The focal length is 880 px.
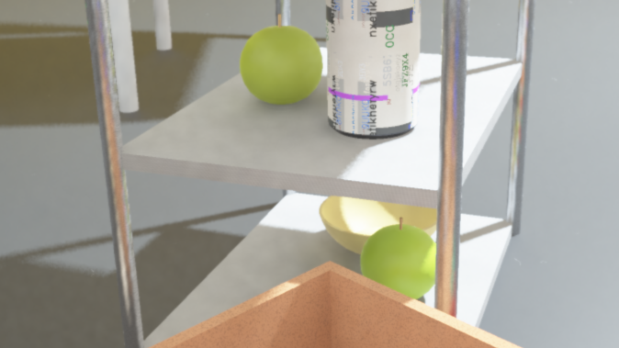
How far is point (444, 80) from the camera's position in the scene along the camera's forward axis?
50.2cm

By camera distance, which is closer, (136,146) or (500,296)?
(136,146)

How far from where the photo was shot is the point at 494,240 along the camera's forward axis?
32.84 inches

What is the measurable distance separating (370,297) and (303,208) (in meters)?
0.38

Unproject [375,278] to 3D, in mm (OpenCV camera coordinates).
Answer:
(53, 84, 710)

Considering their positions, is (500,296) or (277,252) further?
(277,252)

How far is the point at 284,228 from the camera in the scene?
86.8 centimetres

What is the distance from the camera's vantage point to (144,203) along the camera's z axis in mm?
964

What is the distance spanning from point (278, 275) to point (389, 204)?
0.488ft

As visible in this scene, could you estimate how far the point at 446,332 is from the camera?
50.0cm

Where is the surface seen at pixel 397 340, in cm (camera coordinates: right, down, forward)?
(5.3, 10.0, 53.2)

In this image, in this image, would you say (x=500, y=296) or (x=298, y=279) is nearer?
(x=298, y=279)

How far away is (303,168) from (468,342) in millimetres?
158

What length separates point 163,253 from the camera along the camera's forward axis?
0.85m

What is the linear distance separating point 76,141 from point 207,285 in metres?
0.47

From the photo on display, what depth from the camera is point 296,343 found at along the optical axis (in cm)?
55.5

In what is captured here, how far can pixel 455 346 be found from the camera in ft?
1.63

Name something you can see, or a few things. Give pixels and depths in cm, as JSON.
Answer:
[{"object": "can", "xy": [373, 44], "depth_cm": 59.2}]
